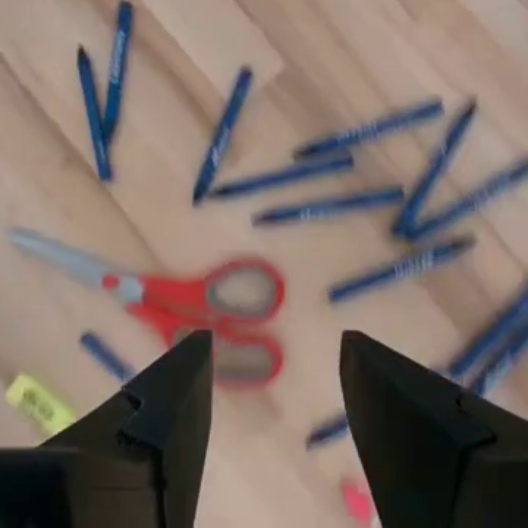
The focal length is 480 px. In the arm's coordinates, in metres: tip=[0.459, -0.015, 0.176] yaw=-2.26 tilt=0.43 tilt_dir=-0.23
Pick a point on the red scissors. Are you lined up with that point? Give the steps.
Red scissors: pixel (226, 301)
Spot straight below the gripper: (312, 305)
Offset right in the image: about -0.051 m
Offset up in the image: about 0.002 m
Image right, in the arm's axes = (cos(yaw), sin(yaw)) = (cos(-2.26), sin(-2.26)) = (-0.636, -0.772)
Image up, in the arm's axes = (-sin(yaw), cos(yaw)) = (0.772, -0.636)
Move = offset right * image right + offset up * image up = -0.051 * (-0.636, -0.772) + 0.002 * (0.772, -0.636) = (0.034, 0.038) m
Target = tip + move = (0.459, -0.015) + (0.034, 0.038) = (0.493, 0.023) m
Length of the move = sqrt(0.034^2 + 0.038^2) = 0.051 m
Lined up (within 0.02 m)? 0.051 >= 0.02, so no
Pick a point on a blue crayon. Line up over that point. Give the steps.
Blue crayon: pixel (405, 118)
Spot straight below the gripper: (312, 305)
Offset right in the image: about 0.053 m
Offset up in the image: about 0.107 m
Image right, in the arm's axes = (cos(yaw), sin(yaw)) = (cos(-2.26), sin(-2.26)) = (-0.636, -0.772)
Image up, in the arm's axes = (-sin(yaw), cos(yaw)) = (0.772, -0.636)
Move = offset right * image right + offset up * image up = 0.053 * (-0.636, -0.772) + 0.107 * (0.772, -0.636) = (0.049, -0.109) m
Target = tip + move = (0.459, -0.015) + (0.049, -0.109) = (0.508, -0.124) m
Length of the move = sqrt(0.049^2 + (-0.109)^2) = 0.120 m
Already lined up (within 0.02 m)? 0.120 >= 0.02, so no
